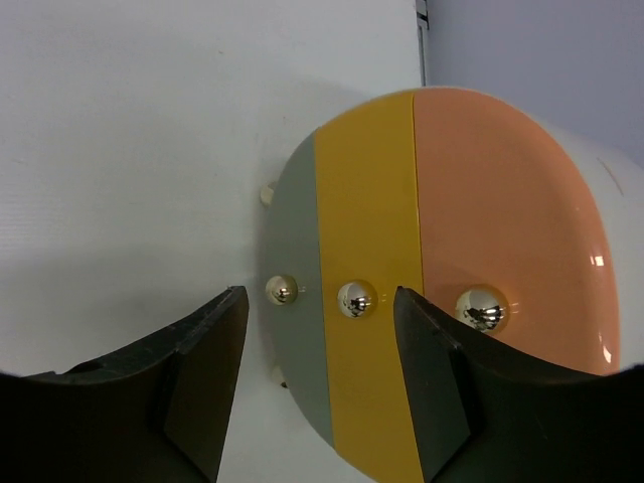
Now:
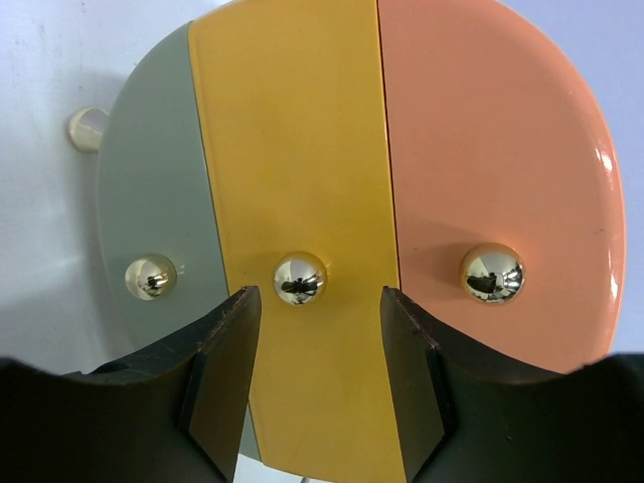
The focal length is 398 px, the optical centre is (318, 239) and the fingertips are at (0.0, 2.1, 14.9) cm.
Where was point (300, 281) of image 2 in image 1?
[357, 300]
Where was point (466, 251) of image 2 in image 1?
[464, 289]
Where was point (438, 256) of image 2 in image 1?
[447, 291]
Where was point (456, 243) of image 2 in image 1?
[462, 283]
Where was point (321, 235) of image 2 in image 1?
[376, 270]
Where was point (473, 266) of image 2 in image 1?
[462, 300]
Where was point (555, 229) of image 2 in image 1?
[538, 277]
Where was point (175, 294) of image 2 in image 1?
[295, 304]
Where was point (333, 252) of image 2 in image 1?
[383, 283]
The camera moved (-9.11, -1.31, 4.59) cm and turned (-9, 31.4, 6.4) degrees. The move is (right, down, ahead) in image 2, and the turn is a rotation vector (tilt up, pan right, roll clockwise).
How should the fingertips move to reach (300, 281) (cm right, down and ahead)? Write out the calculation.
Match in image 1: (357, 300)
Lens distortion: small
Without the rotation = (357, 300) rotated by (9, -31.4, -6.4) degrees = (130, 247)
Parallax in x = 130 - 300 = -170 px
Pixels from centre = 130 - 318 = -188 px
Depth = (focal length × move right - pixels from centre × move ahead) / parallax = (398 × (-9.11) - (-188) × 4.59) / (-170) = (-3625.78 - (-862.92)) / (-170) = -2762.86 / (-170) = 16.3 cm
Right of the camera = (x - centre x) × depth / focal length = (300 - 318) × 16.3 / 398 = -0.7 cm
Down from the camera = (y - centre y) × depth / focal length = (281 - 239) × 16.3 / 398 = 1.7 cm
Offset = (right, down, depth) - fingertips = (-0.7, 1.7, 16.3) - (0.0, 2.1, 14.9) = (-0.7, -0.4, 1.4) cm
Between the fingers? maybe
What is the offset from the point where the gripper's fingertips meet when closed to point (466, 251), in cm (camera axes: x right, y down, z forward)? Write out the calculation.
Match in image 1: (464, 289)
Lens distortion: small
Without the rotation = (464, 289) rotated by (9, -31.4, -6.4) degrees = (240, 220)
Parallax in x = 240 - 466 = -226 px
Pixels from centre = 240 - 318 = -78 px
Depth = (focal length × move right - pixels from centre × move ahead) / parallax = (398 × (-9.11) - (-78) × 4.59) / (-226) = (-3625.78 - (-358.02)) / (-226) = -3267.76 / (-226) = 14.5 cm
Right of the camera = (x - centre x) × depth / focal length = (466 - 318) × 14.5 / 398 = 5.4 cm
Down from the camera = (y - centre y) × depth / focal length = (251 - 239) × 14.5 / 398 = 0.4 cm
Offset = (right, down, depth) - fingertips = (5.4, 0.4, 14.5) - (0.0, 2.1, 14.9) = (5.4, -1.7, -0.4) cm
Between the fingers? no
